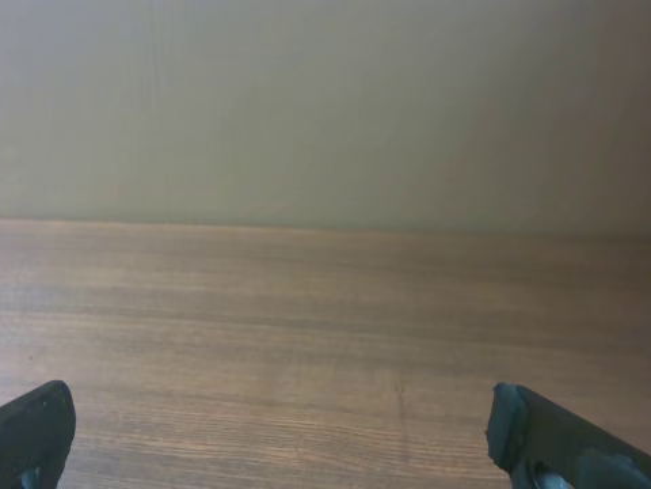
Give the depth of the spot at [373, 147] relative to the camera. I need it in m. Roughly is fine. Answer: 0.59
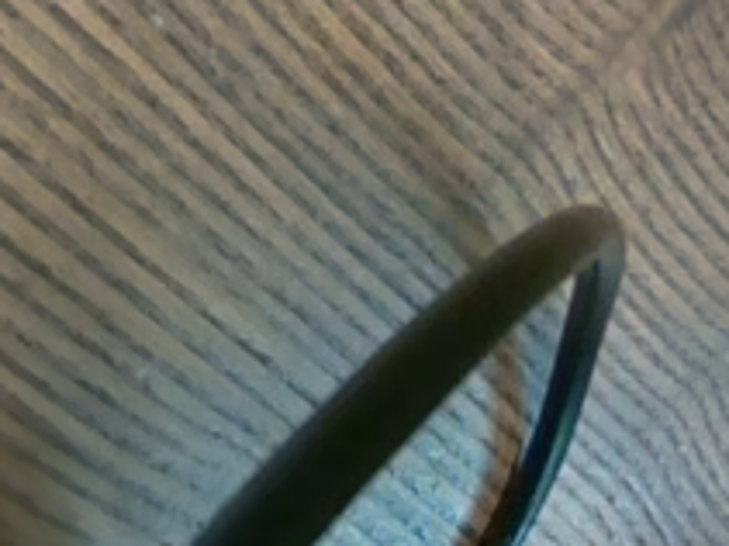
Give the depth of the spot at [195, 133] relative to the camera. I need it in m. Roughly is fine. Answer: 0.10
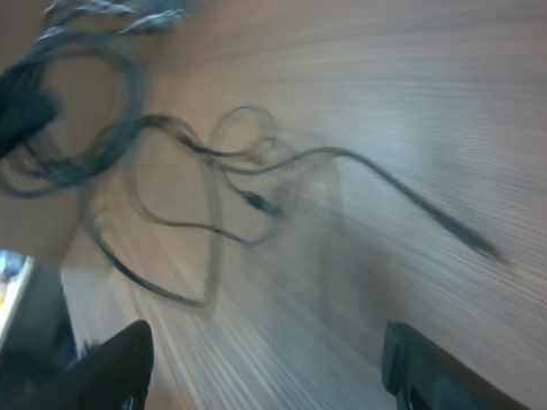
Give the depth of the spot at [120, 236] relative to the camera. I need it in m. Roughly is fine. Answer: 0.65
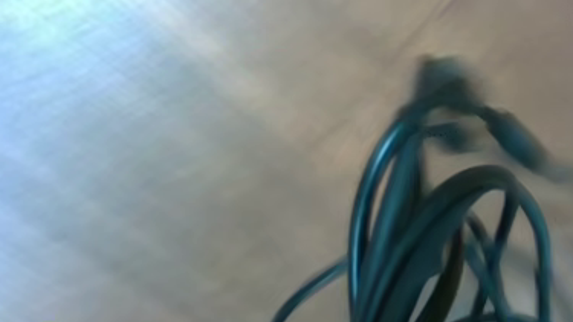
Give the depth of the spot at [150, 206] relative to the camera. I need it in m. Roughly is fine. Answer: 0.20
